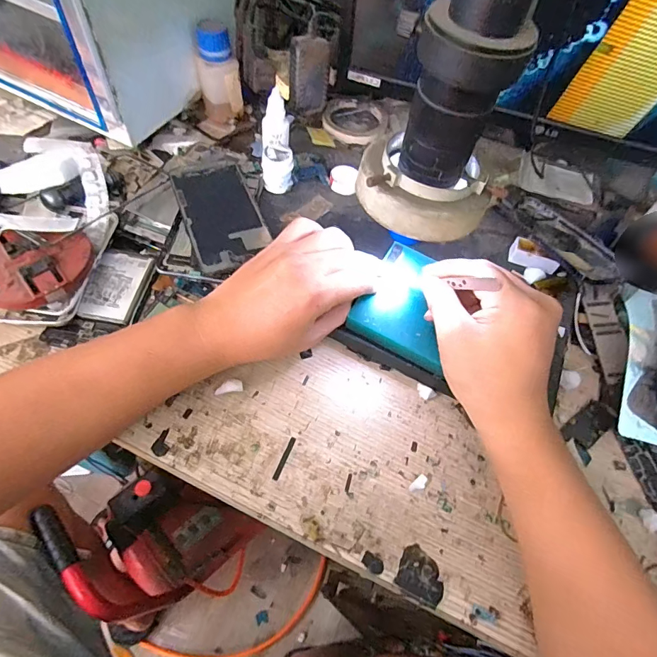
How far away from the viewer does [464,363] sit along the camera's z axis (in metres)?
0.288

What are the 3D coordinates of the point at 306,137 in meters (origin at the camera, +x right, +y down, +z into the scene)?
(-0.026, -0.232, 0.505)

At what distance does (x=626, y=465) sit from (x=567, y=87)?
37.5 centimetres

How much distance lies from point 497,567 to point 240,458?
210mm

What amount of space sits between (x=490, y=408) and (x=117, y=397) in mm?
262

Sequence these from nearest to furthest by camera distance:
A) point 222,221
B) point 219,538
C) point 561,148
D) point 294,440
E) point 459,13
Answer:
point 459,13 < point 294,440 < point 222,221 < point 561,148 < point 219,538

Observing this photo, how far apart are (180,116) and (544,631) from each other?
0.621 meters

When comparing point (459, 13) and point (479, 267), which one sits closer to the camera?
point (459, 13)

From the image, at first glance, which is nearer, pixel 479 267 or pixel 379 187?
pixel 379 187

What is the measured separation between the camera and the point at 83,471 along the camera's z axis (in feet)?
3.272

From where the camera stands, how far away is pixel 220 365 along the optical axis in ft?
1.073

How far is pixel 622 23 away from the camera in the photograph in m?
0.370

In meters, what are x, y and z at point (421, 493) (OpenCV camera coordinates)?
(0.074, 0.131, 0.329)

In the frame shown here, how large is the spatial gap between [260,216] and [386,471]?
0.885ft

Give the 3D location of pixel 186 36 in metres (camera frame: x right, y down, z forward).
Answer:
(-0.160, -0.330, 0.468)

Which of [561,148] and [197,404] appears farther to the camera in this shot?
[561,148]

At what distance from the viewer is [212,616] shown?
875 millimetres

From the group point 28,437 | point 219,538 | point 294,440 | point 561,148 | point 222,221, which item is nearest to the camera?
point 28,437

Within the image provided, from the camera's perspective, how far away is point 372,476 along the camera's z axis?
33.3 cm

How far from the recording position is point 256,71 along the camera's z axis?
1.582 ft

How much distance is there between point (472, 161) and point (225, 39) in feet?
1.191

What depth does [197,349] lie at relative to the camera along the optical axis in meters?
0.313

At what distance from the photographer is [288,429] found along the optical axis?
34.6 cm
